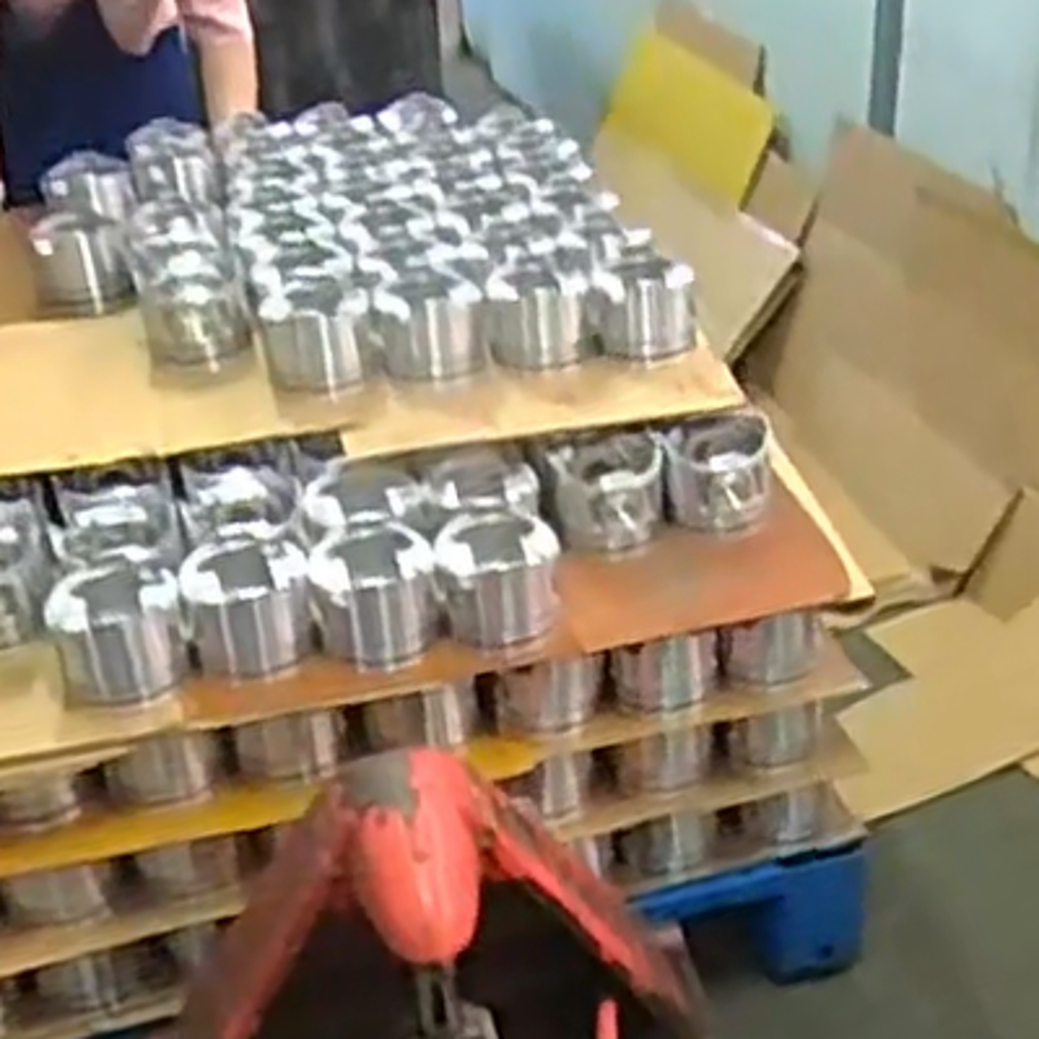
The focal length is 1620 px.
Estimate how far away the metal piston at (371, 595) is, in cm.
148.0
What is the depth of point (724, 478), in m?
1.59
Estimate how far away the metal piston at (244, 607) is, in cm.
146.7
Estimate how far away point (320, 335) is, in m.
1.65
